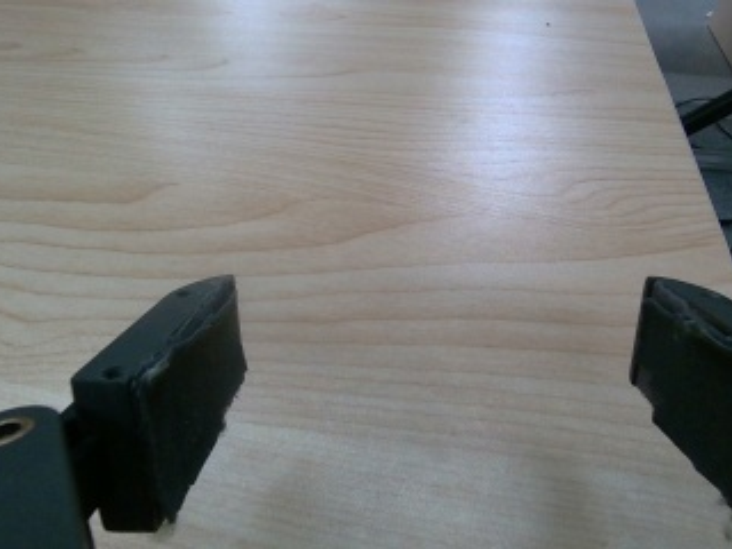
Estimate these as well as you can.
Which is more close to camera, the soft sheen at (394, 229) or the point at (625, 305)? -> point at (625, 305)
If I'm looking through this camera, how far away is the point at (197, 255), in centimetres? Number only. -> 16.6
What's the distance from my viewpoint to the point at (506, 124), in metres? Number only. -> 0.209
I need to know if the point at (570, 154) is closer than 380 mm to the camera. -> Yes
